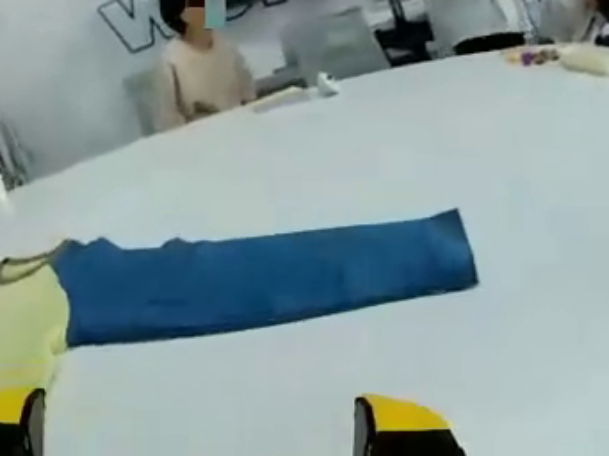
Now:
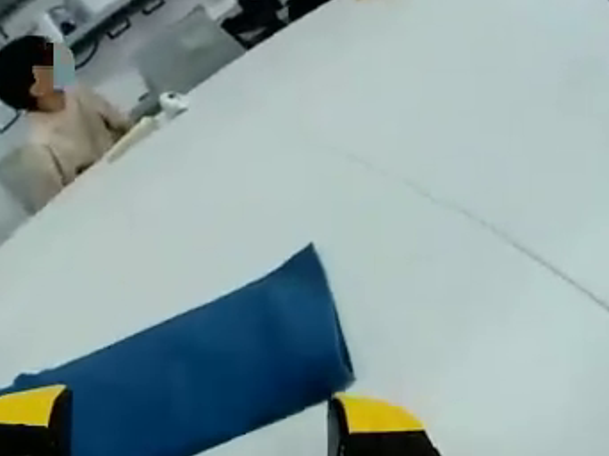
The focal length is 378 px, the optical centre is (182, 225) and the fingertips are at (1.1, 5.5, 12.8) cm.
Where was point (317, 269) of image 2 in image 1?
[460, 226]
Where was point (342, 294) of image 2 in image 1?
[475, 243]
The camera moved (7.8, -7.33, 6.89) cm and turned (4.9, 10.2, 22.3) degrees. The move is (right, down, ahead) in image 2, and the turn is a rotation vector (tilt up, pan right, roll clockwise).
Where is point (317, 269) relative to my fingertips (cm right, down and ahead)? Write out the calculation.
In image 1: (460, 226)
Lens distortion: too large to triangulate
Depth: about 19.0 cm
Right of the camera: about 7.2 cm
Down from the camera: about 2.3 cm
Offset = (right, down, depth) - fingertips = (7.2, 2.3, 19.0) - (1.1, 5.5, 12.8) = (6.1, -3.2, 6.2) cm
Between the fingers? no
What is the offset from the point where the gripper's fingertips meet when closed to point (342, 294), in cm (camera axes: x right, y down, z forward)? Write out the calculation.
In image 1: (475, 243)
Lens distortion: too large to triangulate
Depth: about 16.9 cm
Right of the camera: about 7.7 cm
Down from the camera: about 3.4 cm
Offset = (right, down, depth) - fingertips = (7.7, 3.4, 16.9) - (1.1, 5.5, 12.8) = (6.6, -2.1, 4.1) cm
Between the fingers? no
